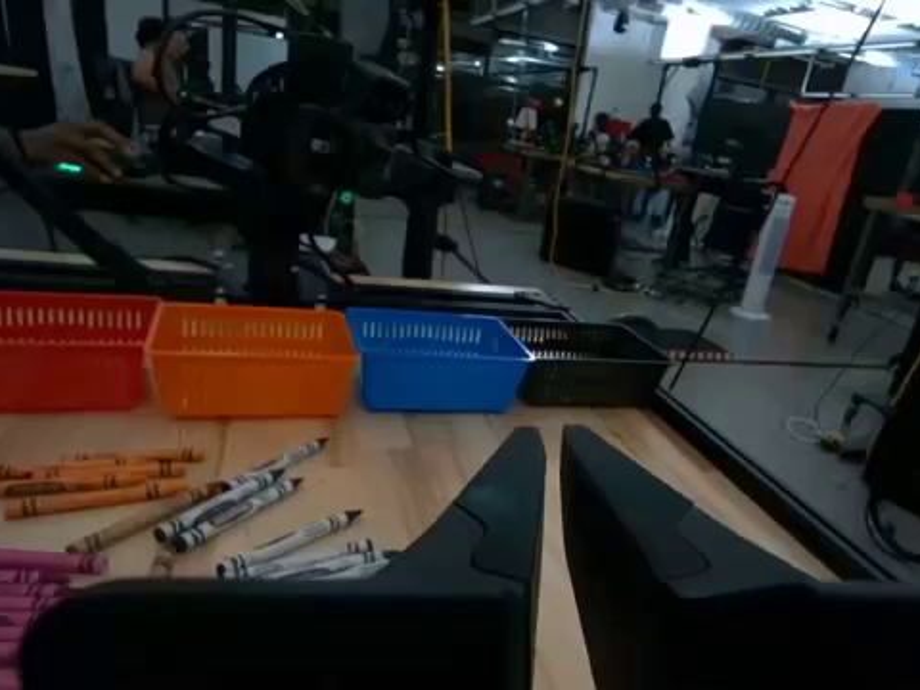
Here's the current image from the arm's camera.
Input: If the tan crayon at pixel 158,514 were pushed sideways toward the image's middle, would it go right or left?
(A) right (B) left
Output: A
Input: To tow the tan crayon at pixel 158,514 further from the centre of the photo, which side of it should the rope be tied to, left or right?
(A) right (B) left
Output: B
